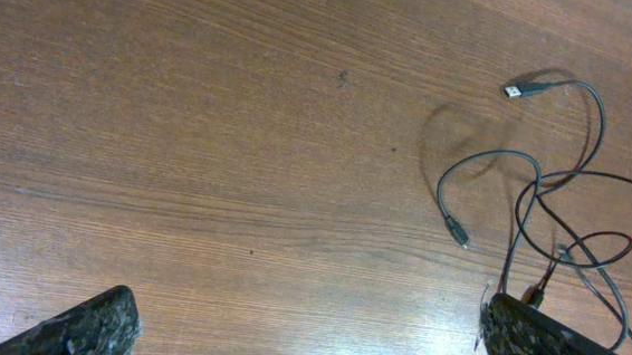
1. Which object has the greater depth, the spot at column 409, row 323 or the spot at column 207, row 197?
The spot at column 409, row 323.
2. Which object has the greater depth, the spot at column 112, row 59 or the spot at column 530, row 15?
The spot at column 530, row 15.
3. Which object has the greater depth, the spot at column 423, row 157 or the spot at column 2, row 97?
The spot at column 423, row 157.
